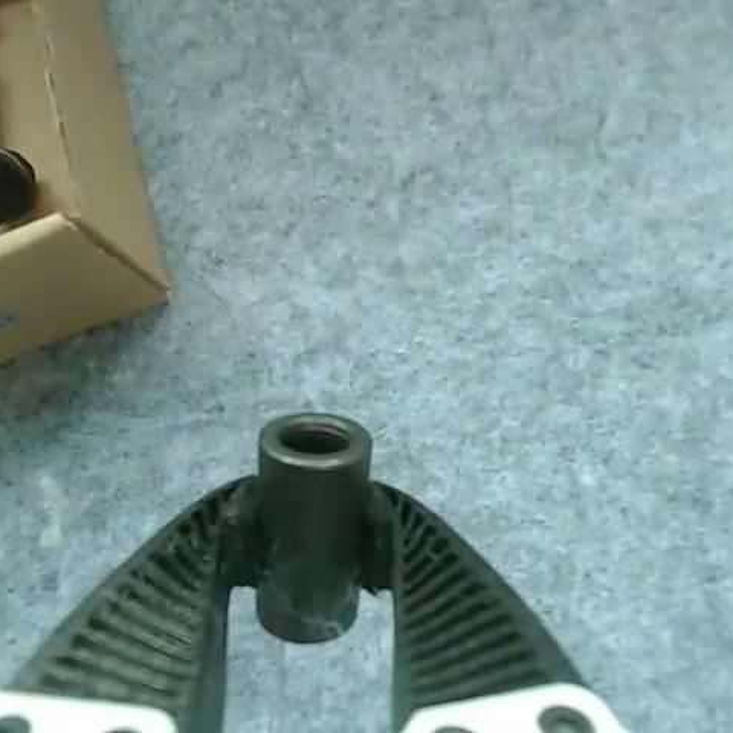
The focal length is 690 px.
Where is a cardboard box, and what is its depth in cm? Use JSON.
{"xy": [74, 268], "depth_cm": 16.8}
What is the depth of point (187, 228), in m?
0.206
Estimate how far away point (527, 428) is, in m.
0.173
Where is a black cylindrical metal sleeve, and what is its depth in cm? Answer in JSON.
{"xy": [312, 487], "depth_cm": 10.2}
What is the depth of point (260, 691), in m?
0.171
